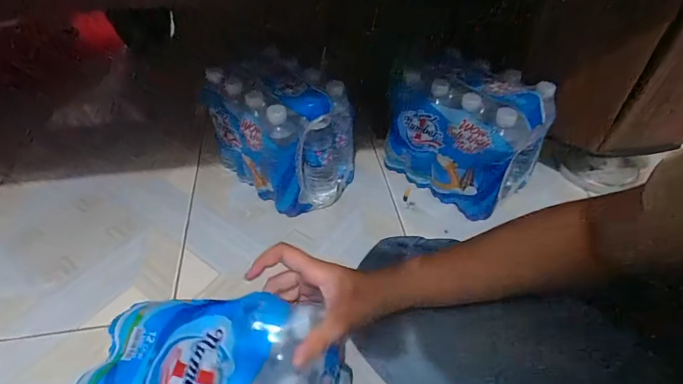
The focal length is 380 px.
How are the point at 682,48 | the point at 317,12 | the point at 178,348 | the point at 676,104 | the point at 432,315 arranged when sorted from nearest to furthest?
the point at 178,348, the point at 432,315, the point at 317,12, the point at 682,48, the point at 676,104

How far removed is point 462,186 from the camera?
0.712 meters

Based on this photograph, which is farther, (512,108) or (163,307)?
(512,108)

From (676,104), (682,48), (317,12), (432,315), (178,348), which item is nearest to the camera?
(178,348)

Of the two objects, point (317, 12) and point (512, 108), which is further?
point (512, 108)

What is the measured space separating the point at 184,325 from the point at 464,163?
51.7cm

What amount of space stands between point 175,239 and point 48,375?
25.4cm

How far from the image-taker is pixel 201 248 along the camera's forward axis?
67.1 centimetres

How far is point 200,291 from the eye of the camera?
628mm

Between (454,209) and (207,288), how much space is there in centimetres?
47.7

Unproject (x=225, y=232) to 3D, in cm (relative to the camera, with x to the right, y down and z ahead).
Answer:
(-21.1, 7.3, 69.7)

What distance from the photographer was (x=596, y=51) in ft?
2.084

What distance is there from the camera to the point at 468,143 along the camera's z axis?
653 mm

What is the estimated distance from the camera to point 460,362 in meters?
0.375

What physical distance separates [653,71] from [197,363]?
2.550 ft

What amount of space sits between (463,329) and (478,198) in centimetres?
36.8

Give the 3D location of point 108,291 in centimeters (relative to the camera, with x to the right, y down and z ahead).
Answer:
(-38.0, 16.2, 62.3)

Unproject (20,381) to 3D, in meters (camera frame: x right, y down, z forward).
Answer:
(-0.442, 0.261, 0.526)

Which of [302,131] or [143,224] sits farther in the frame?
[143,224]

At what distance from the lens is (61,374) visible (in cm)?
53.0

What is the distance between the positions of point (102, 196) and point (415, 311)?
67.9 cm

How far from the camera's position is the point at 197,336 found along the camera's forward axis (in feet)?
1.146

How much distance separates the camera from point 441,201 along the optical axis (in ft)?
2.523
